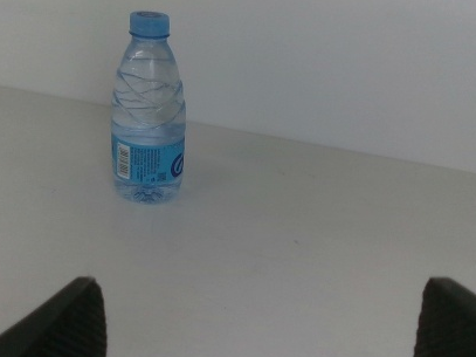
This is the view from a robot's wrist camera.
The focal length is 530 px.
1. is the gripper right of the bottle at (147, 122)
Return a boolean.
true
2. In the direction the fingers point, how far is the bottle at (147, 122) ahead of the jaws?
12.9 inches
